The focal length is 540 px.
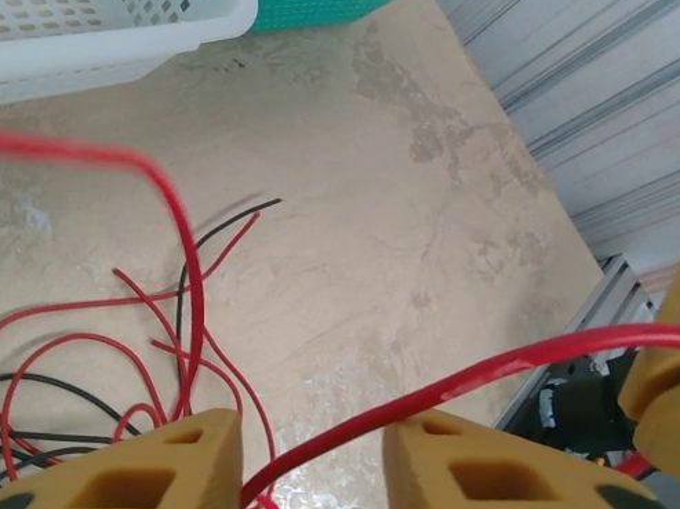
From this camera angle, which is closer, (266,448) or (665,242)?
(266,448)

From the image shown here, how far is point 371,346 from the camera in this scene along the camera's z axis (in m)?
0.424

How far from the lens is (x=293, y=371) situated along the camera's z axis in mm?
373

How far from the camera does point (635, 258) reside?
73.6 cm

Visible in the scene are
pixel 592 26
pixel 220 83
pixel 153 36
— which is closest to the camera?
pixel 153 36

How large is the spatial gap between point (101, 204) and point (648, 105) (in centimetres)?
63.2

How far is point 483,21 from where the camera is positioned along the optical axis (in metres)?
0.733

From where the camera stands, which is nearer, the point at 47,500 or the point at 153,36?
the point at 47,500

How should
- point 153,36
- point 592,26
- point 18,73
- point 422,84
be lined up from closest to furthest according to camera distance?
point 18,73
point 153,36
point 422,84
point 592,26

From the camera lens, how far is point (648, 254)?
2.370 feet

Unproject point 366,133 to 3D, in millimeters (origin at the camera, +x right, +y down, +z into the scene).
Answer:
(24, -116, 510)

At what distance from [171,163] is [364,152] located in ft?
0.636

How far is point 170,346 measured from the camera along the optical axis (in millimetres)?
326

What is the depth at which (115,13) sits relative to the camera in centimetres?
37.0

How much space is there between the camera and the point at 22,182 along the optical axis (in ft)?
0.993

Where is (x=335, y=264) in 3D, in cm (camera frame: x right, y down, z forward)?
(-0.4, 0.7, 43.1)

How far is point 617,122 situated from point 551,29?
0.470ft

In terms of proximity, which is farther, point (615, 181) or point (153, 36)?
point (615, 181)

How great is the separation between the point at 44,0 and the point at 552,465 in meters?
0.406

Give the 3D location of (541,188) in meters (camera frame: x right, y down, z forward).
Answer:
(0.248, -0.082, 0.679)

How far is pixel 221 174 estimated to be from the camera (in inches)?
15.44

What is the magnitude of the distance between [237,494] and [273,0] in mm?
380

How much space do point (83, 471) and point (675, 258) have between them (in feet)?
2.572
